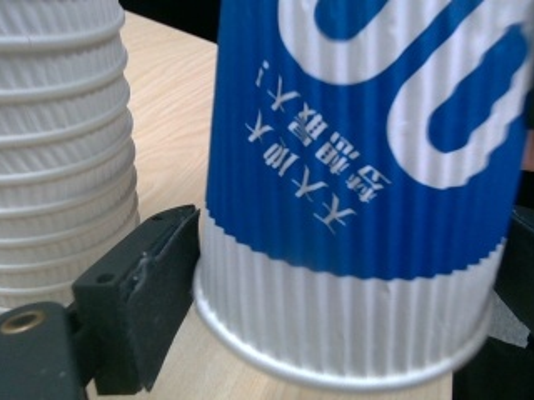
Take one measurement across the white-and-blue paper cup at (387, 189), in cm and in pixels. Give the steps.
Real size ≈ 5.1 cm
Endpoints: (209, 172), (511, 202)
Size in pixels = √((511 - 209)² + (202 - 172)²) = 303 px
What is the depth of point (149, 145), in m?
0.305
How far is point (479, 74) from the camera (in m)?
0.047
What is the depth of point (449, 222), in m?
0.055
